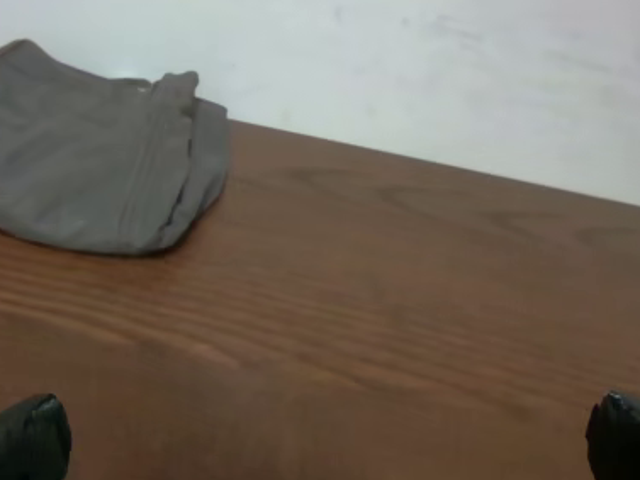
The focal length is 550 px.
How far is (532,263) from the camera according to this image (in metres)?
0.477

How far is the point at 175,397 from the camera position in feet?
0.964

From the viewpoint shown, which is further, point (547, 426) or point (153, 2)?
point (153, 2)

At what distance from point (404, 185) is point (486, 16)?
18.1 cm

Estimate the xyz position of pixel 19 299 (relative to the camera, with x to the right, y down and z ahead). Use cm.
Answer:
(-17.8, 3.5, 33.0)

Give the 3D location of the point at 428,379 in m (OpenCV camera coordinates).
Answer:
(0.067, 0.086, 0.340)

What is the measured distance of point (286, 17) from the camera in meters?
0.536

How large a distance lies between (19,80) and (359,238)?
0.339 m

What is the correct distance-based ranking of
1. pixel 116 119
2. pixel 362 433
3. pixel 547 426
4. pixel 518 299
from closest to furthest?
pixel 362 433 < pixel 547 426 < pixel 518 299 < pixel 116 119

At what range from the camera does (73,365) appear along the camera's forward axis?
29.8 cm

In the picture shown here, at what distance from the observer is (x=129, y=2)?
53.9 centimetres

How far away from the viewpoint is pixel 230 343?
0.333m

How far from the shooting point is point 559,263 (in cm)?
48.4

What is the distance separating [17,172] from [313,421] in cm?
27.5

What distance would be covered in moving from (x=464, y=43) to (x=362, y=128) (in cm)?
13.4

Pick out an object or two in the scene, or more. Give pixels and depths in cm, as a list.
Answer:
- white wall (498, 39): 53.3 cm

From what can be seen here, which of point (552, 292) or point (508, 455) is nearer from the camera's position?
point (508, 455)

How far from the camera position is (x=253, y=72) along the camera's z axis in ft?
1.867
